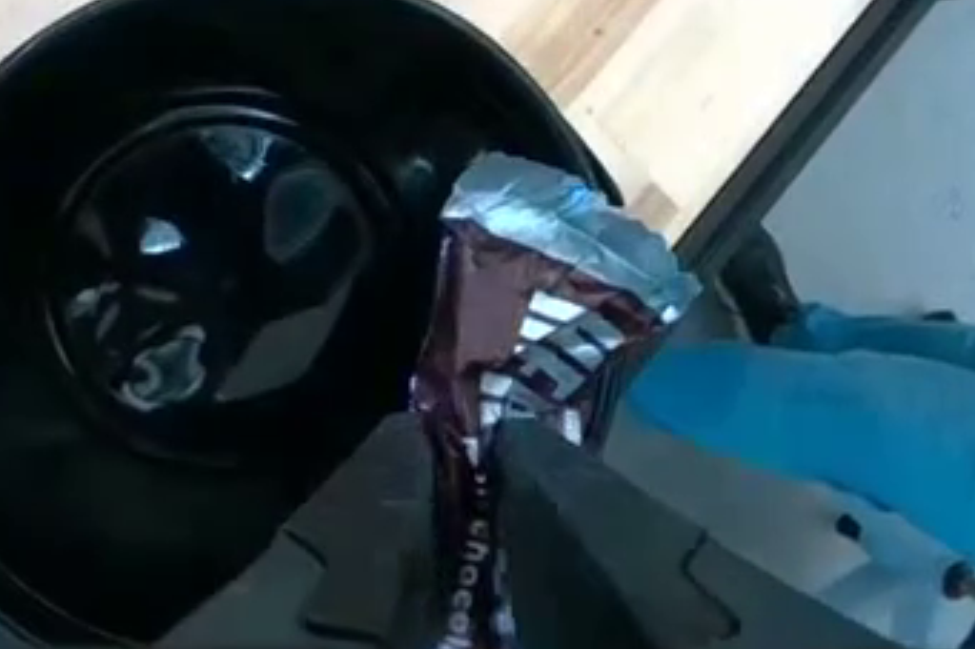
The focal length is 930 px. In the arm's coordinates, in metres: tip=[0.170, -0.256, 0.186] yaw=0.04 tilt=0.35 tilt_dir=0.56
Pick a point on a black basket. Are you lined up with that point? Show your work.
Black basket: pixel (187, 315)
Going straight down, the gripper lands at: (246, 267)
Gap right in the picture ≈ -0.018 m
Gap up in the picture ≈ -0.013 m
Picture right, in the arm's axes = (cos(yaw), sin(yaw)) = (cos(0.04), sin(0.04)) = (0.999, 0.040)
Picture up, in the arm's axes = (-sin(yaw), cos(yaw)) = (-0.040, 0.999)
Move = gap right × picture right + gap up × picture up = -0.018 × (0.999, 0.040) + (-0.013) × (-0.040, 0.999) = (-0.017, -0.014) m
New position = tip + move = (0.170, -0.256) + (-0.017, -0.014) = (0.153, -0.270) m
Length of the move = √((-0.017)² + (-0.014)²) = 0.022 m
Lined up (within 0.02 m)? 0.022 ≥ 0.02, so no
